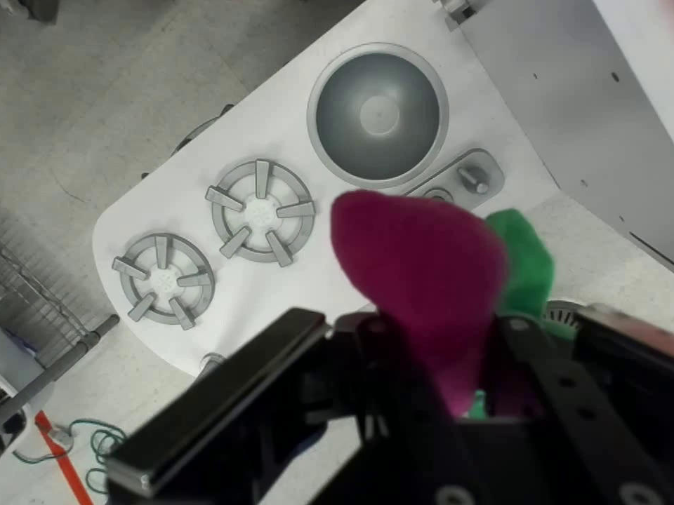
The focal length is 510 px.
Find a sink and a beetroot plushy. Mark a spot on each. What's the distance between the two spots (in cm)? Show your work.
Sink: at (379, 115), depth ≈ 63.0 cm
Beetroot plushy: at (420, 259), depth ≈ 14.8 cm
Offset across the image ≈ 17.3 cm
Depth offset = 63.0 − 14.8 = 48.2 cm
Distance = √(offset across the image² + depth offset²) = √(17.3² + 48.2²) = 51.2 cm
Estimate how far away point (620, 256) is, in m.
1.085
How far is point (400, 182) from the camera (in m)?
0.615
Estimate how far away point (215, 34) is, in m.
1.021
